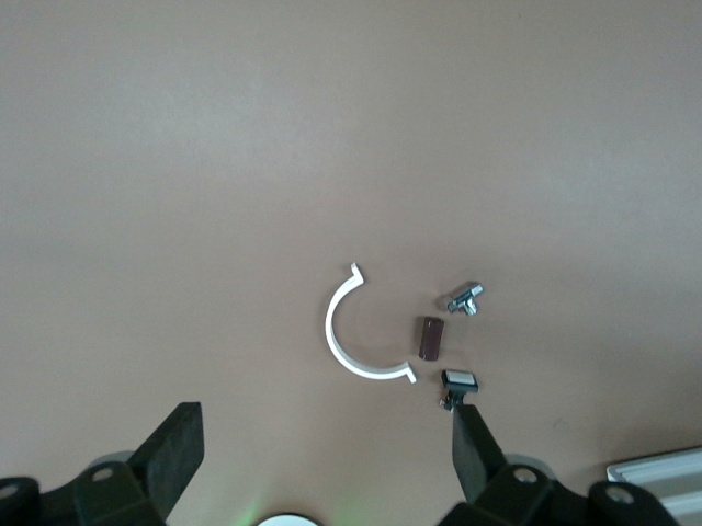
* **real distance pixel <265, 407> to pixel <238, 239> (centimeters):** 27
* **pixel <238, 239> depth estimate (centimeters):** 62
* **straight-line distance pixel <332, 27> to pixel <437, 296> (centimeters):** 40
